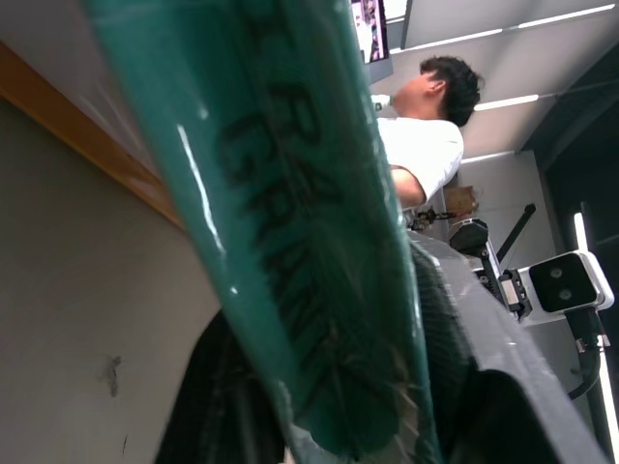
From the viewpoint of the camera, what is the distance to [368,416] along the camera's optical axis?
66 mm

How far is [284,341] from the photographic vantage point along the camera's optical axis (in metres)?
0.063

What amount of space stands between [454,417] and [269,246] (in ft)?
0.130

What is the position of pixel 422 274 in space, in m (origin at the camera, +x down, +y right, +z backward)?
(0.007, 0.020, -0.068)

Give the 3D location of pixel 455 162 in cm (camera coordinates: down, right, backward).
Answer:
(-18.2, 37.3, -97.7)

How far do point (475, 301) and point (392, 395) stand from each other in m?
0.021

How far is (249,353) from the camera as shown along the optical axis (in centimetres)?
6.1

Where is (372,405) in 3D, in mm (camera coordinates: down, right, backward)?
(30, 11, -65)

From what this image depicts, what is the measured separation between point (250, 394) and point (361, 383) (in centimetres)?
1.9

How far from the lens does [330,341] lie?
0.219 ft

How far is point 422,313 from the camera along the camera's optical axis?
65 millimetres

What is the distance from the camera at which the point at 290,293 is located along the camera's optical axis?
0.063 metres

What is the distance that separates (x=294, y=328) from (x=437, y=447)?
0.029 meters

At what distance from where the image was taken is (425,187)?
3.074ft

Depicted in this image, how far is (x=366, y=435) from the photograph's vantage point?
0.067 meters

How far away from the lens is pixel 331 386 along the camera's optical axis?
2.66 inches

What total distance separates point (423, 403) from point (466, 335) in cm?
1.3
